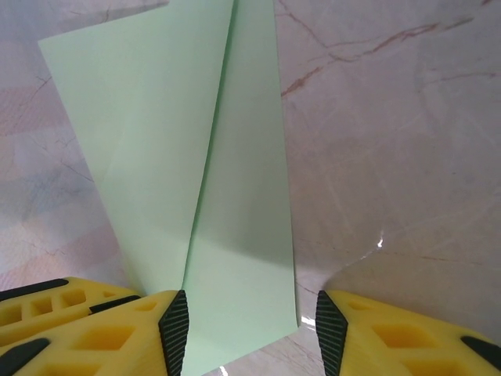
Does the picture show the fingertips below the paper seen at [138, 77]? Yes.
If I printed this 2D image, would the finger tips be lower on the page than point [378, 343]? No.
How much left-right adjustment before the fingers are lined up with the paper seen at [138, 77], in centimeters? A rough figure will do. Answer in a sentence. The left/right gap between the gripper fingers and the paper seen at [138, 77] measures 4 centimeters left.
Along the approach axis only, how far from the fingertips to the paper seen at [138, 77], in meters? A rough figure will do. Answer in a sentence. Along where the gripper points, the separation between its tips and the paper seen at [138, 77] is 0.04 meters.
